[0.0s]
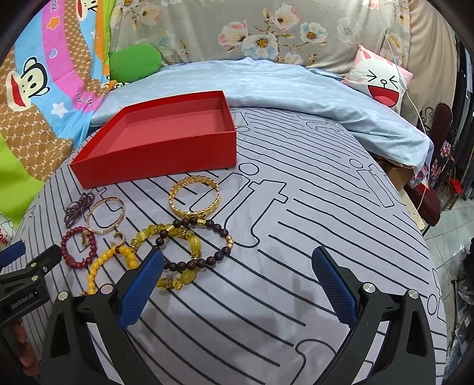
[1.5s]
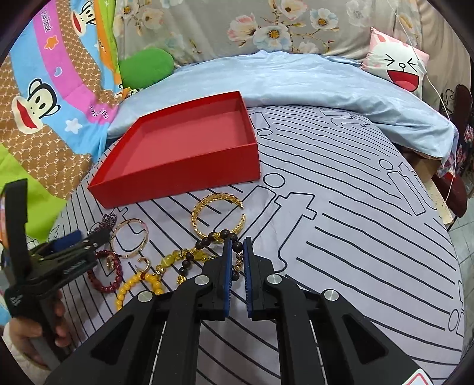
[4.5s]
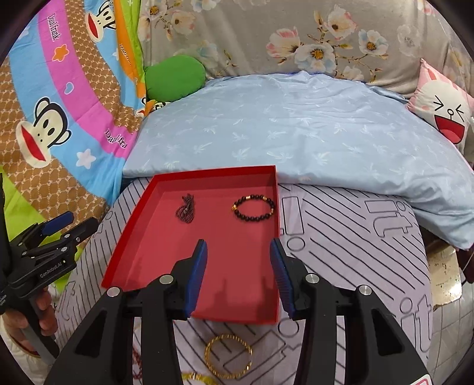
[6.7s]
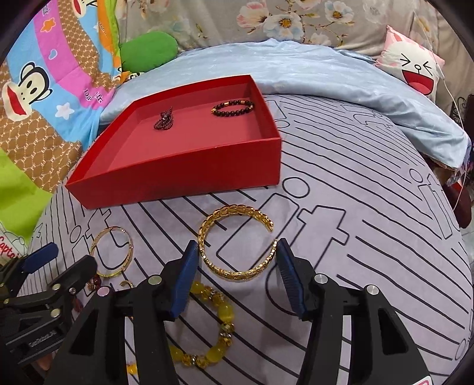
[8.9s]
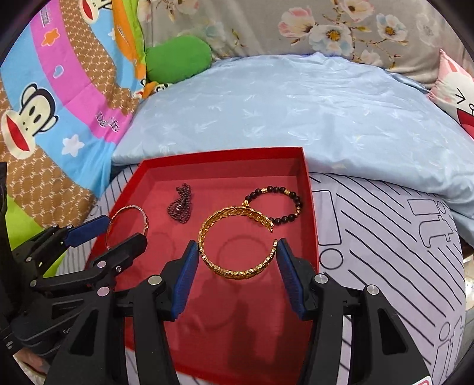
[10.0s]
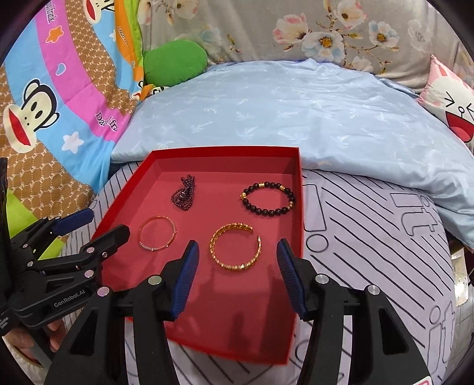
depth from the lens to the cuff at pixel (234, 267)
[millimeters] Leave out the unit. 179
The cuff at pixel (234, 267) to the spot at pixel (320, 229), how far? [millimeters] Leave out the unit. 107
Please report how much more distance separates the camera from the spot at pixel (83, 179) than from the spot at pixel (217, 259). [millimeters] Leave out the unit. 130
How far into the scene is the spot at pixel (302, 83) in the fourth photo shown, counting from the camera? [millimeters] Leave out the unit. 281
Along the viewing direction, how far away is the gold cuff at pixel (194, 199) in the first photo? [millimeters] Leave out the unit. 196
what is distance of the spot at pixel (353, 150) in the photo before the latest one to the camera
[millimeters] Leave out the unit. 210
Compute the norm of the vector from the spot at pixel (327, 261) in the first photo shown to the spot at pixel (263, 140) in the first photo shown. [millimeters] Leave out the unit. 230
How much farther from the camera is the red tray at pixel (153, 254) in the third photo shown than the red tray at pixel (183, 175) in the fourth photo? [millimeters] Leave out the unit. 123
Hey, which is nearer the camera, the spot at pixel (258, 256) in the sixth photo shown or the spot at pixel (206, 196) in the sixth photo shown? spot at pixel (258, 256) in the sixth photo shown
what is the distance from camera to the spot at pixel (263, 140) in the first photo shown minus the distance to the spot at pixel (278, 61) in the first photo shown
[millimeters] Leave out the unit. -618
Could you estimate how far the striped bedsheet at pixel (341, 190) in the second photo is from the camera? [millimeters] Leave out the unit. 188
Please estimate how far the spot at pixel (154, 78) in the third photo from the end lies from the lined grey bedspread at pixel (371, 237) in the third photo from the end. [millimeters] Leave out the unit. 668
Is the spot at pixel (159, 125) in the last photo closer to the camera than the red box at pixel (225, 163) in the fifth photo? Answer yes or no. No
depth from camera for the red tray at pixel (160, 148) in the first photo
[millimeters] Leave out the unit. 192
